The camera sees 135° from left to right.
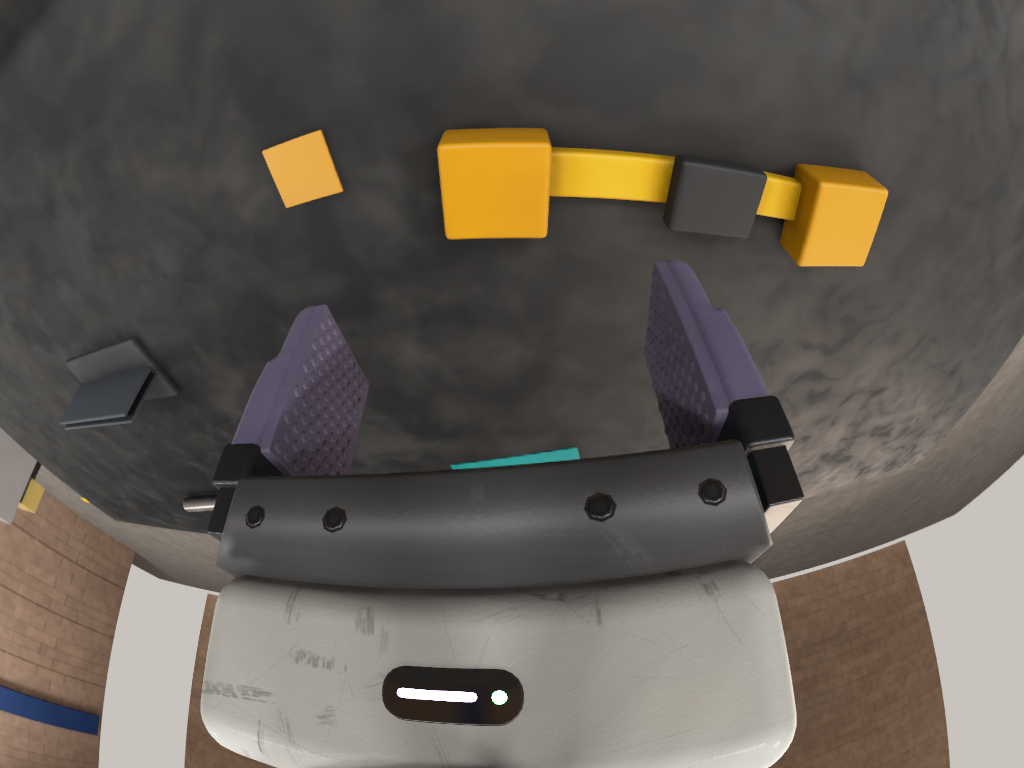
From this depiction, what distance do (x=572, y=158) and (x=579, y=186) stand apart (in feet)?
0.041

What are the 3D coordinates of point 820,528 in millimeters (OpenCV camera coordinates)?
(3076, 1441, 3394)

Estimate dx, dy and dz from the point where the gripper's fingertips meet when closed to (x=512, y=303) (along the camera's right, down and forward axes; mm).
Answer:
(6, -23, 85)

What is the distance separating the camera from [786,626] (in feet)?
15.408

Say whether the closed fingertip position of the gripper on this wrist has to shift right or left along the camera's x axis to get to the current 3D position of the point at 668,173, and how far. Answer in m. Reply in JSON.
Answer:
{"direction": "right", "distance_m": 0.069}

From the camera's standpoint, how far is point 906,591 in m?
4.360

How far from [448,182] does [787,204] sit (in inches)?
5.85

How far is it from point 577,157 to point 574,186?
0.013m

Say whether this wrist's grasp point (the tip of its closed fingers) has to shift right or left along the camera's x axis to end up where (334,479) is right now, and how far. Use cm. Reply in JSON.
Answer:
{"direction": "left", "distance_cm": 2.6}

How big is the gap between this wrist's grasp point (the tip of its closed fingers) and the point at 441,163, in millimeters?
64

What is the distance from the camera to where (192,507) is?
396 millimetres

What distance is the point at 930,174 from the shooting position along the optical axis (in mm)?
136

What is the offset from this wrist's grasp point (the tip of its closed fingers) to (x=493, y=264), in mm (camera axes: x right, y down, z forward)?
(-3, -39, 67)

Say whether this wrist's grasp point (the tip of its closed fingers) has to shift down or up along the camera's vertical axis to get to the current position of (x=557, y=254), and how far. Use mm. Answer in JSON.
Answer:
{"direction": "up", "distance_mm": 43}

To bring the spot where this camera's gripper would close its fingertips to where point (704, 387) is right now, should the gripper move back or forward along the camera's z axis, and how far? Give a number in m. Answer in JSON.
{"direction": "back", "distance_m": 0.047}

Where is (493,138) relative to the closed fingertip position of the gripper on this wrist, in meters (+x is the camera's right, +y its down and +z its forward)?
(-0.001, -0.070, 0.006)

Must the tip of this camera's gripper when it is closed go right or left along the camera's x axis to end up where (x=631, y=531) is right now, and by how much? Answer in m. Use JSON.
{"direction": "right", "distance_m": 0.023}

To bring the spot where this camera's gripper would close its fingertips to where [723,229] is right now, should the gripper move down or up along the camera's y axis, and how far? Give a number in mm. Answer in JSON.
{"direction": "up", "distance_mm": 48}

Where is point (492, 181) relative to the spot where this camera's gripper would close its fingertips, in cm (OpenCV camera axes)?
(-0.1, -5.6, 1.4)

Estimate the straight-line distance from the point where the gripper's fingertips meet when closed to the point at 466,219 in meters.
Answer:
0.053
